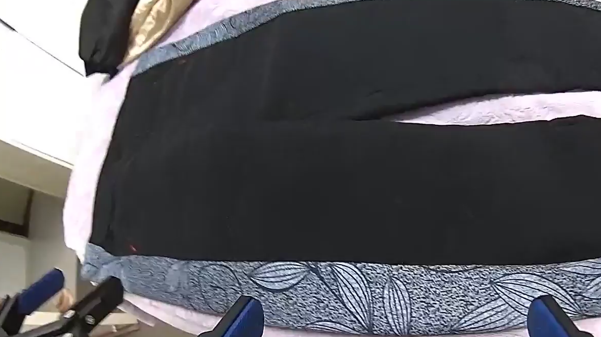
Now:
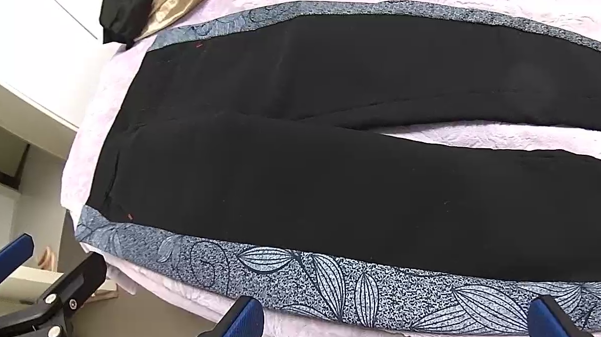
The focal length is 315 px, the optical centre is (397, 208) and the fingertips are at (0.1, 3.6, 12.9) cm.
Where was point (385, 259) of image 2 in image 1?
[412, 259]
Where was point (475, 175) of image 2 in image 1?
[495, 154]
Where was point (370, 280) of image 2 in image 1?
[398, 284]
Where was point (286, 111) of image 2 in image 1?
[283, 114]
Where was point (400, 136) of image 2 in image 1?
[410, 121]
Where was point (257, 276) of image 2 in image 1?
[273, 295]
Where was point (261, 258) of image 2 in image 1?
[275, 275]
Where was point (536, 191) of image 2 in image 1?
[563, 162]
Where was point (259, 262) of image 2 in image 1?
[273, 280]
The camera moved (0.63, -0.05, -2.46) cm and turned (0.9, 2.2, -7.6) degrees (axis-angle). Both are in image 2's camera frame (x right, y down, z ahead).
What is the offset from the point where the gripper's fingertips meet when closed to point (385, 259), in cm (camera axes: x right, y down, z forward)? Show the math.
Same point in image 1: (412, 259)
Lens distortion: small
With the camera's turn undone = (412, 259) rotated by (-0.9, -2.2, 7.6) degrees = (393, 265)
Disparity in x = 393 − 385 = 8 px, too small to triangulate
Depth ≈ 23.4 cm
Right of the camera = (x − centre x) × depth ÷ focal length = (385 − 397) × 23.4 ÷ 315 = -0.9 cm
Down from the camera = (y − centre y) × depth ÷ focal length = (259 − 208) × 23.4 ÷ 315 = 3.8 cm
Offset = (right, down, depth) − fingertips = (-0.9, 3.8, 23.4) − (0.1, 3.6, 12.9) = (-1.0, 0.2, 10.5) cm
Between the fingers? no
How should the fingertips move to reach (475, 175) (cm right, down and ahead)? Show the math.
Same point in image 1: (495, 154)
Lens distortion: too large to triangulate
Depth ≈ 24.7 cm
Right of the camera ≈ 6.3 cm
Down from the camera ≈ -2.7 cm
Offset = (right, down, depth) − fingertips = (6.3, -2.7, 24.7) − (0.1, 3.6, 12.9) = (6.2, -6.3, 11.8) cm
Between the fingers? no
